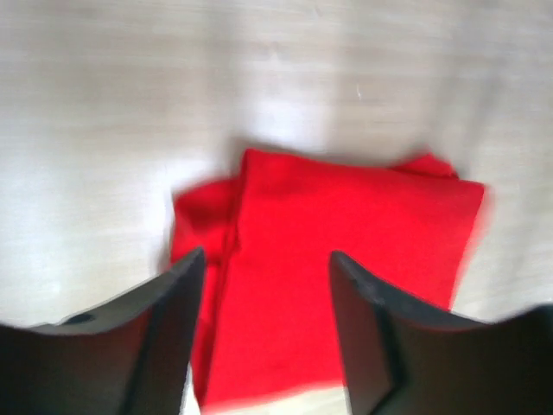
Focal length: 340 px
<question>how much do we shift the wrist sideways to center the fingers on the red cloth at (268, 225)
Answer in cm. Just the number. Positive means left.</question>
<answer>0.3</answer>
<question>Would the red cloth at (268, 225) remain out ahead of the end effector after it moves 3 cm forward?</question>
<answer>yes</answer>
